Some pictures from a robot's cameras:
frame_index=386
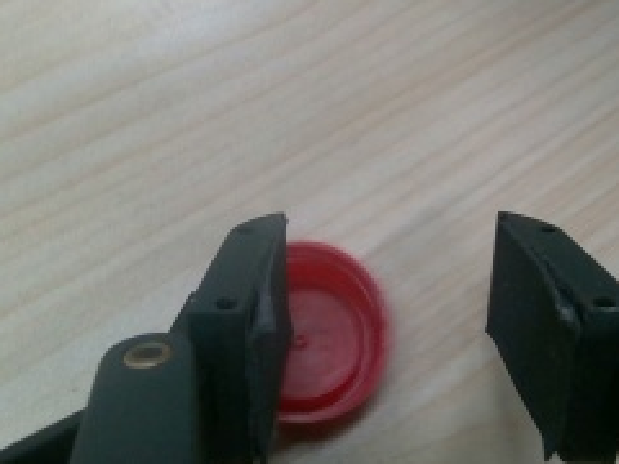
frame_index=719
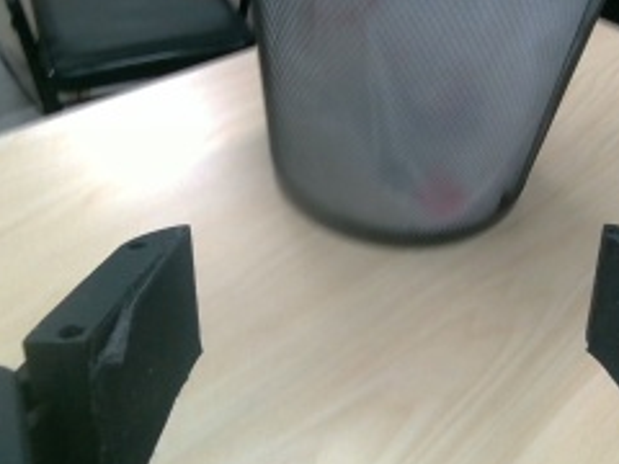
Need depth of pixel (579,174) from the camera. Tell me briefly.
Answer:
Pixel (579,174) is at a depth of 0.417 m.
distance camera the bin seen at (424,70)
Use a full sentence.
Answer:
The estimated depth of the bin seen at (424,70) from the camera is 0.270 m.
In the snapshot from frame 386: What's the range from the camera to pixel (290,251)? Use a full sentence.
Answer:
From where the picture was taken, pixel (290,251) is about 0.097 m away.
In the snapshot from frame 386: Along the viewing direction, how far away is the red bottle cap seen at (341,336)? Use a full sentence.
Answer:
The red bottle cap seen at (341,336) is at a depth of 0.093 m.
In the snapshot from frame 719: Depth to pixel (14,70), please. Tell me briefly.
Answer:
The camera depth at pixel (14,70) is 1.304 m.
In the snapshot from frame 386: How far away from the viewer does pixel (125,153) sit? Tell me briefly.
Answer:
In camera coordinates, pixel (125,153) has a depth of 0.128 m.
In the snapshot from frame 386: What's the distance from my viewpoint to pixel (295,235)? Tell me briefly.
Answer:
Along the camera's viewing axis, pixel (295,235) is 0.121 m out.
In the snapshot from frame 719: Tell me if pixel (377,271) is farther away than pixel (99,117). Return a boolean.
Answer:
False
